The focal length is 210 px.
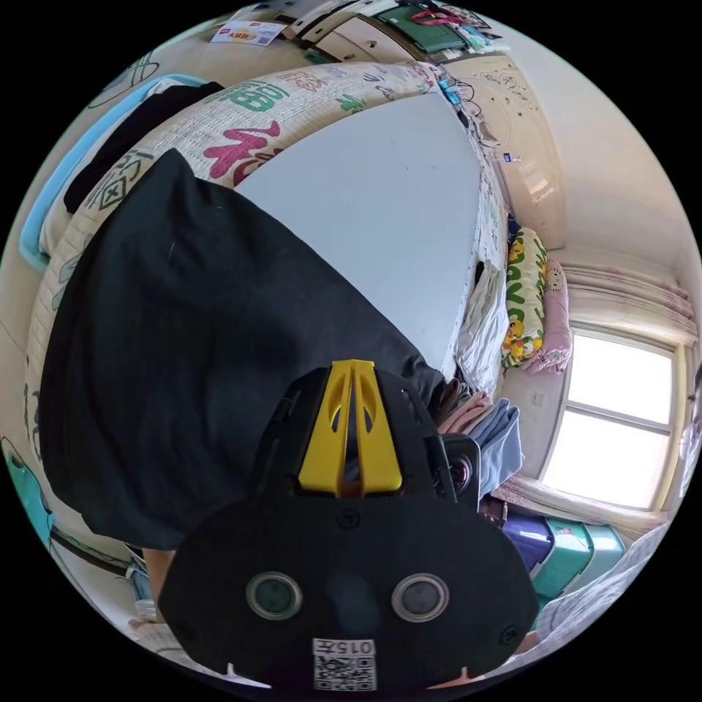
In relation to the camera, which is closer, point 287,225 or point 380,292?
point 287,225

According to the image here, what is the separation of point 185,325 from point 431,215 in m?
0.401

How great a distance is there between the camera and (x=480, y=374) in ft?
1.687

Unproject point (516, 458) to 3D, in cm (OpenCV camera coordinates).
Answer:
(42.0, 25.9, 39.5)

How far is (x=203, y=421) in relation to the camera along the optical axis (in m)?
0.123

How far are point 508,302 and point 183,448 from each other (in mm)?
1348

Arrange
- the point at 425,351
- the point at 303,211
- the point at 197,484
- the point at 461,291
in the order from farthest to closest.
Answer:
the point at 461,291
the point at 425,351
the point at 303,211
the point at 197,484

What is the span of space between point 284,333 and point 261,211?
0.327 ft

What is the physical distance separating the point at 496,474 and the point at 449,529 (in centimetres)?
52.5

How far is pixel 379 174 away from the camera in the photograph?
0.682ft

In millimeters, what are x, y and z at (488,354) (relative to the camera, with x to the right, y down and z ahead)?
(389, -13, 521)

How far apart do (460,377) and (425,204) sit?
41.5 cm

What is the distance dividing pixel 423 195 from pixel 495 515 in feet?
4.317

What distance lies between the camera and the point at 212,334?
12.0cm

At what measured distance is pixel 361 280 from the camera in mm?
213

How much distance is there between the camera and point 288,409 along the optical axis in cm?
8.6

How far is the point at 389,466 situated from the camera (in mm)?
65

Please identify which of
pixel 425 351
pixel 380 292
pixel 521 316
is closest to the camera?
pixel 380 292

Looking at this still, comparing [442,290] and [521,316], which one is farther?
[521,316]

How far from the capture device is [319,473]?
0.206 feet

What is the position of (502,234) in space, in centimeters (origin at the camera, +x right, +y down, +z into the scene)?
(85.8, -72.4, 87.8)

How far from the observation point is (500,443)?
13.79 inches

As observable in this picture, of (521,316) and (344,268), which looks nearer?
(344,268)
